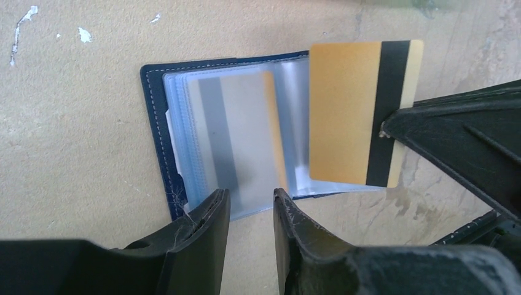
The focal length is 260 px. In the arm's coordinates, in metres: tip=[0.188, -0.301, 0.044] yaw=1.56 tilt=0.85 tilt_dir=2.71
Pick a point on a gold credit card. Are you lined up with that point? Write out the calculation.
Gold credit card: pixel (364, 73)
Going straight down, the gripper lands at: (234, 185)
Error right in the picture ≈ 0.050 m
Error up in the picture ≈ 0.066 m
Picture right, in the arm's axes = (cos(yaw), sin(yaw)) = (cos(1.56), sin(1.56)) = (0.011, 1.000)
Picture up, in the arm's axes = (-sin(yaw), cos(yaw)) = (-1.000, 0.011)
Move = error right × picture right + error up × picture up = 0.050 × (0.011, 1.000) + 0.066 × (-1.000, 0.011) = (-0.065, 0.051) m
Goal = tip + move = (0.188, -0.301) + (-0.065, 0.051) = (0.123, -0.250) m
Length of the move = √((-0.065)² + 0.051²) = 0.083 m
Lined up (within 0.02 m)? 0.083 ≥ 0.02, so no
